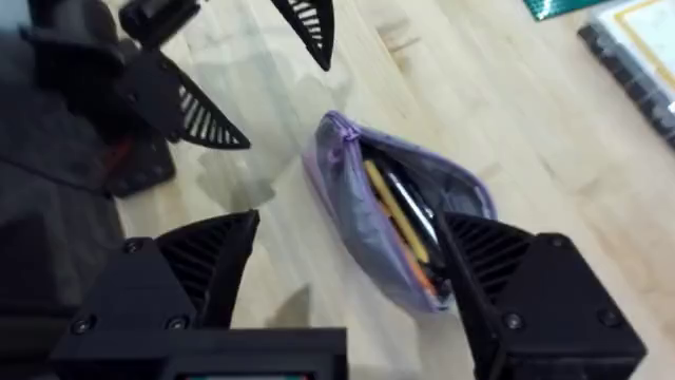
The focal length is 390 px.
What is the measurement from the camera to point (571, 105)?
1.492 ft

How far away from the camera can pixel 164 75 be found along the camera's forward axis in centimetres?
26.1

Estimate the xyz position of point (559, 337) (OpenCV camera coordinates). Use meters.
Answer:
(0.058, 0.041, 0.102)

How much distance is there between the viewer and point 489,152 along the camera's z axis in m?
0.435

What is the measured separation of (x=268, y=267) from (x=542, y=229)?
28.8 cm

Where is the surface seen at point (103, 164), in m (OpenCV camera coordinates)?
(-0.261, -0.022, 0.422)

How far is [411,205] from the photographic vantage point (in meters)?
0.384

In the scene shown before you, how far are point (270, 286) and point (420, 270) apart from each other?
150mm

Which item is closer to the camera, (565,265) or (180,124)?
(565,265)

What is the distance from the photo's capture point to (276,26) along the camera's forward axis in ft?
1.636

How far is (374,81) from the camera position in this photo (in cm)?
46.9

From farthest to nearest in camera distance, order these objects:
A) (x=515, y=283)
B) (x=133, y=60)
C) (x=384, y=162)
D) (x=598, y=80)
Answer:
(x=598, y=80) > (x=384, y=162) > (x=133, y=60) > (x=515, y=283)

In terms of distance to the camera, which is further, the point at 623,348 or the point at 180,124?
the point at 180,124

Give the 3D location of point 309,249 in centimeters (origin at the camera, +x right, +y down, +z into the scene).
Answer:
(-3.4, 6.8, 40.2)

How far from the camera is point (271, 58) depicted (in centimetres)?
48.3

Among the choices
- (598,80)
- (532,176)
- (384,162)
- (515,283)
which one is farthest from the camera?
(598,80)

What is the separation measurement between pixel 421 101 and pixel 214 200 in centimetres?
26.3

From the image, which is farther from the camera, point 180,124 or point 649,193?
point 649,193

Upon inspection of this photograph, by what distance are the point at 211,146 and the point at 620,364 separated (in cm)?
27.8

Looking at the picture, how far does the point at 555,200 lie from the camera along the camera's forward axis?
0.415 meters

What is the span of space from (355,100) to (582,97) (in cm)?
27.0

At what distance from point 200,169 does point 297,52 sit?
0.619 ft

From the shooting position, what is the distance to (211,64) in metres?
0.480
